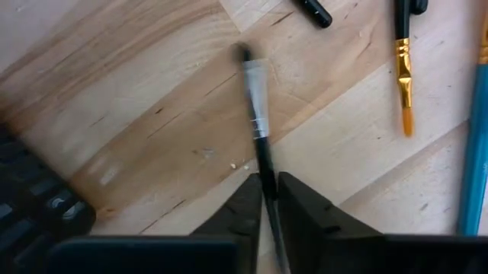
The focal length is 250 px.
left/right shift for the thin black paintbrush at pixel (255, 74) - 7 mm left
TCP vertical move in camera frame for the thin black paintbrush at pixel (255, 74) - Up
